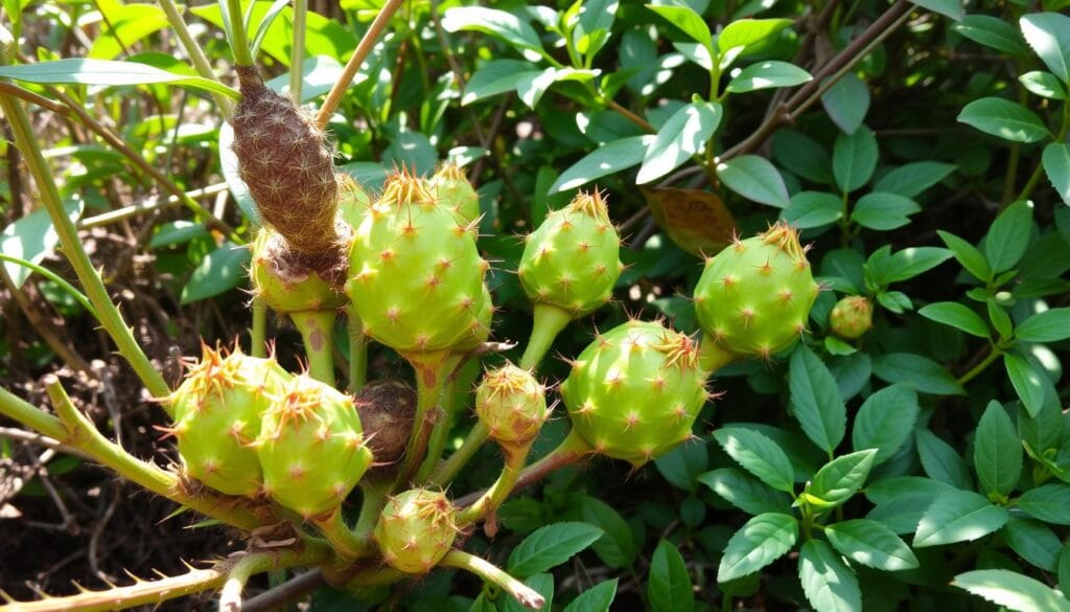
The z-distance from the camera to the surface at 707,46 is 55.7 centimeters.
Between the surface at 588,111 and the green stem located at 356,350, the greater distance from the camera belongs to the surface at 588,111.
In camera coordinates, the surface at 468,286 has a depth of 44.7 centimeters.
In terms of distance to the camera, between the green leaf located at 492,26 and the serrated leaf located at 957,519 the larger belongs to the green leaf.
